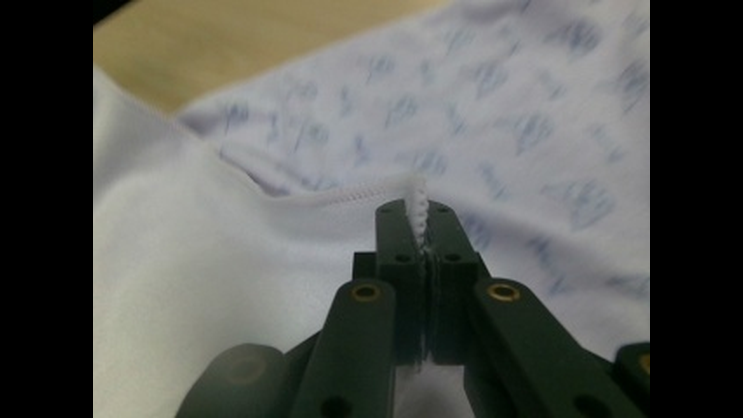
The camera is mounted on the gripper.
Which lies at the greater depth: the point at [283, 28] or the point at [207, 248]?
The point at [283, 28]
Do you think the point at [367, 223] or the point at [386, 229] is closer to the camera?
The point at [386, 229]
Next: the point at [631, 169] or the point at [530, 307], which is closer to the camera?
The point at [530, 307]
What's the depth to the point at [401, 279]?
Approx. 81 mm
